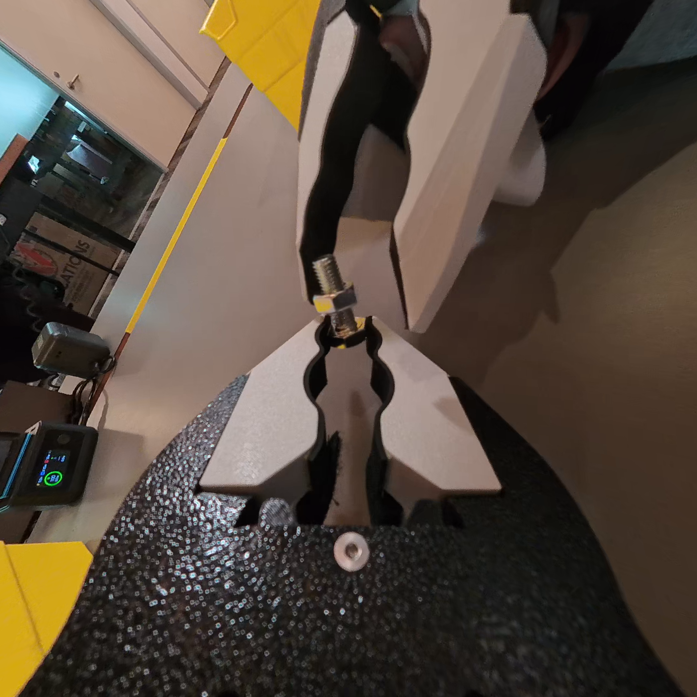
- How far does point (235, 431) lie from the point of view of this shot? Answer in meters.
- 0.076 meters
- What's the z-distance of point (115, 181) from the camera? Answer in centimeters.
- 332.4 centimeters
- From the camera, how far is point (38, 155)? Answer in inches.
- 104.5 inches
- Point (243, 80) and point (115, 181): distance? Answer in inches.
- 158.3 inches
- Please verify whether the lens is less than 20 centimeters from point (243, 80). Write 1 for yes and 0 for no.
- 0
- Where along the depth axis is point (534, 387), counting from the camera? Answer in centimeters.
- 11.4 centimeters
